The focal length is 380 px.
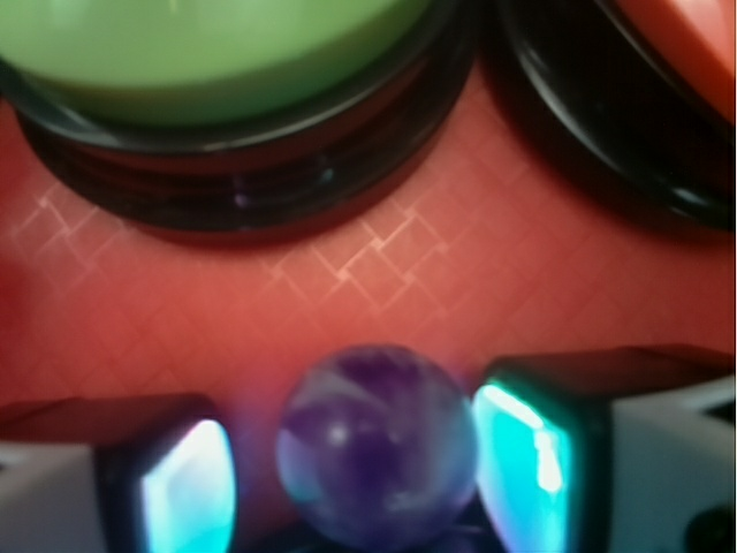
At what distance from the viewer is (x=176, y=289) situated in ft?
0.219

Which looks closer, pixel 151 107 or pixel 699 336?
pixel 151 107

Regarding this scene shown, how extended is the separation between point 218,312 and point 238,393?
0.047 feet

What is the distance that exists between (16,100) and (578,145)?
8.3 centimetres

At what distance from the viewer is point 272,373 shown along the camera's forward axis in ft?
0.214

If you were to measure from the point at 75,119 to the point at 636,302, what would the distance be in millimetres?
93

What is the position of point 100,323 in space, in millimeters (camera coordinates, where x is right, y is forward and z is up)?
(-44, 66, -7)

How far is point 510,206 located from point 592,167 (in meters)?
0.015

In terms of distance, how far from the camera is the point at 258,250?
0.222ft

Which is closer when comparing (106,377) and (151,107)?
(151,107)

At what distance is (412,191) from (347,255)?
1.7 cm

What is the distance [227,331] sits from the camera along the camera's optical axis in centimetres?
6.6

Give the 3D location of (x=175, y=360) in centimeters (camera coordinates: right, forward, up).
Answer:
(-3.0, 6.5, -1.4)

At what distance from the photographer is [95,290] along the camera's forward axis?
0.066m

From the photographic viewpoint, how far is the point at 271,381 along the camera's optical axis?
0.065 metres

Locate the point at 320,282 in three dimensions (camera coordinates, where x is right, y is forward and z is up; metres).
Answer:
(-0.005, 0.067, 0.000)

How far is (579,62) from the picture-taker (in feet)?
0.183

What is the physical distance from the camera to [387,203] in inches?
2.72

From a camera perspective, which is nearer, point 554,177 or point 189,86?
point 189,86

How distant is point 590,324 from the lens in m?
0.067
